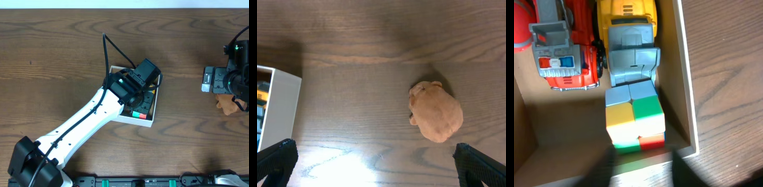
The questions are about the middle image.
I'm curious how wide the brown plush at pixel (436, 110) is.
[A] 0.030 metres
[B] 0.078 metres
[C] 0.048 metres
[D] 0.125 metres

[B]

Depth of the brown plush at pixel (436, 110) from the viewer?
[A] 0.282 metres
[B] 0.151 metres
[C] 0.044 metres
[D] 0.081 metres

[A]

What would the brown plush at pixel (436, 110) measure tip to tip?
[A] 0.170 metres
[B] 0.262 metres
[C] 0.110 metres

[C]

